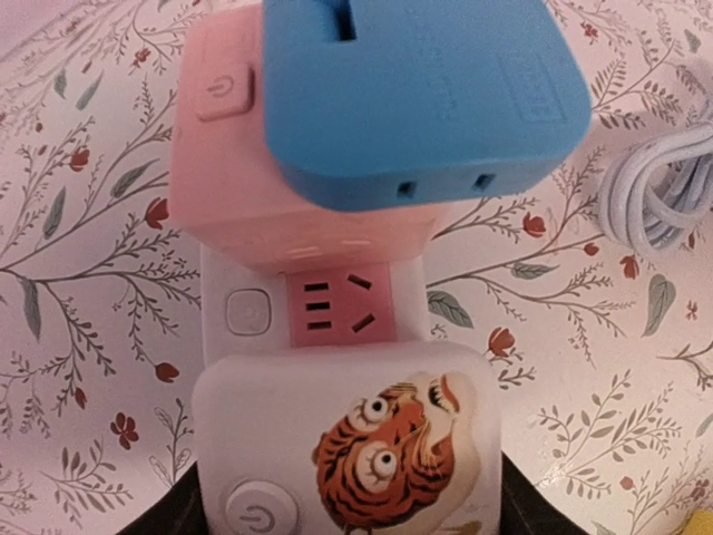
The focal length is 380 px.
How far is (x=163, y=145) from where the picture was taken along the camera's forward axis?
0.172m

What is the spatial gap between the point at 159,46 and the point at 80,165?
0.087m

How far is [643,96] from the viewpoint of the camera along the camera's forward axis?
16.7cm

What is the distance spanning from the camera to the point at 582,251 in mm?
151

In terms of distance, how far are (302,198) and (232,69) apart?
0.031 m

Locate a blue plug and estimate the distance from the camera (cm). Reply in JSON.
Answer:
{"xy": [423, 101], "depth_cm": 5.1}

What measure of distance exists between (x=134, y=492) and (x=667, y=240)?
0.275 meters

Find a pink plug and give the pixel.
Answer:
[280, 190]

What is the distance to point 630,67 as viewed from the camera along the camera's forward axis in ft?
0.562

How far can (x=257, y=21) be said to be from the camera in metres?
0.069

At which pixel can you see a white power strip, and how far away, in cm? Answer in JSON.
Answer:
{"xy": [251, 312], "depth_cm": 12.2}

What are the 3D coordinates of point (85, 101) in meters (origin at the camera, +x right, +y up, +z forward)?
(-0.169, 0.101, 0.184)

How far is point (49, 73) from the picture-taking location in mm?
195

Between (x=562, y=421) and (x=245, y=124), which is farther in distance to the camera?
(x=562, y=421)

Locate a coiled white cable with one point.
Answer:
(656, 201)

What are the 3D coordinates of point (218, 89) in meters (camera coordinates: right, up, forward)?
(-0.026, 0.033, 0.066)

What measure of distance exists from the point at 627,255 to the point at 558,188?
0.048 meters

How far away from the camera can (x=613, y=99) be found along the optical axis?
0.167 meters

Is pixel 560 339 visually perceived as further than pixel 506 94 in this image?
Yes

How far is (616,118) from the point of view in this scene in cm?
16.4
